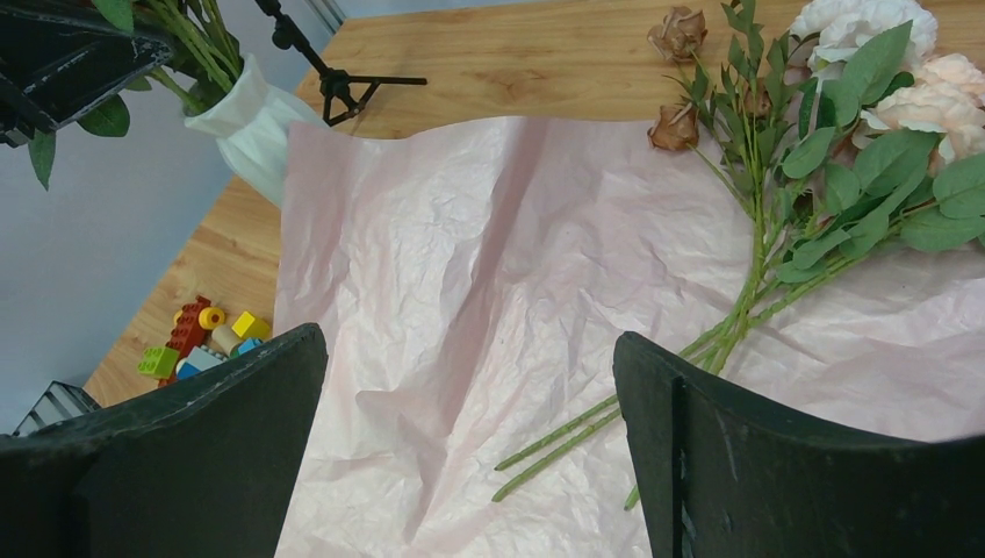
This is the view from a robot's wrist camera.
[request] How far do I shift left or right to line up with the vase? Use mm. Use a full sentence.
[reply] With respect to the gripper tips, the lateral displacement of the vase is 168 mm left.
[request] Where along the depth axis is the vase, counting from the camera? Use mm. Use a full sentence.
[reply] The z-distance from the camera to the vase is 358 mm.
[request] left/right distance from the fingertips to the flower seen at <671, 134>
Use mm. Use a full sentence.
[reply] The sideways correction needed to align the end effector with the flower seen at <671, 134> is 165 mm right.
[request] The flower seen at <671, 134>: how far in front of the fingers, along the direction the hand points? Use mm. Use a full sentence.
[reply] In the pointing direction, the distance still to close between the jaws and the flower seen at <671, 134> is 290 mm.
